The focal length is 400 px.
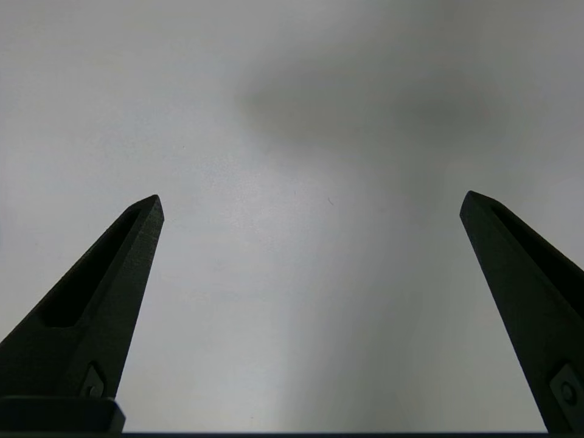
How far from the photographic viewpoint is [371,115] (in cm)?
21.1

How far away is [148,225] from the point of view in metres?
0.113

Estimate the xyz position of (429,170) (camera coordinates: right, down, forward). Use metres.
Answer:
(0.075, -0.026, 0.218)

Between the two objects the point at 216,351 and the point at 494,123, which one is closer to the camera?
the point at 494,123

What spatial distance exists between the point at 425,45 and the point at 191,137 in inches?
5.13

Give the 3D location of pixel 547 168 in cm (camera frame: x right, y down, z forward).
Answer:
(13.7, -2.7, 21.5)

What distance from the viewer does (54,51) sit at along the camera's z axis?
206 mm

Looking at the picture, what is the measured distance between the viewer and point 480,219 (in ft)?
0.376

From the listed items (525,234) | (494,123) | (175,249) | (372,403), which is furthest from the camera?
(372,403)

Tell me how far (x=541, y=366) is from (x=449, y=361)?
178 millimetres

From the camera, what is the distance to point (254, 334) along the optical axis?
25.1 centimetres

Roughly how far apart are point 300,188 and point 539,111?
130 millimetres

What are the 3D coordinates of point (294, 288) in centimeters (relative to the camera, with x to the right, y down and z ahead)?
(0.1, 4.2, 24.1)

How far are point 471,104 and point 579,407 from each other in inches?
6.57

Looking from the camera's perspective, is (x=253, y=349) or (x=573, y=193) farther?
(x=253, y=349)

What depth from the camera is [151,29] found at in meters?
0.202

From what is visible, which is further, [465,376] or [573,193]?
[465,376]

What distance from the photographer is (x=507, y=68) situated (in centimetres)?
20.2

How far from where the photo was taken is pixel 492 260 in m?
0.109

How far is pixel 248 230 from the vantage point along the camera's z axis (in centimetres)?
23.1

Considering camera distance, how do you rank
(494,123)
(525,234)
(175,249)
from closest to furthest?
(525,234) < (494,123) < (175,249)

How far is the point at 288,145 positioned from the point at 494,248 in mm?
132

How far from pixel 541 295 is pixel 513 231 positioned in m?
0.022
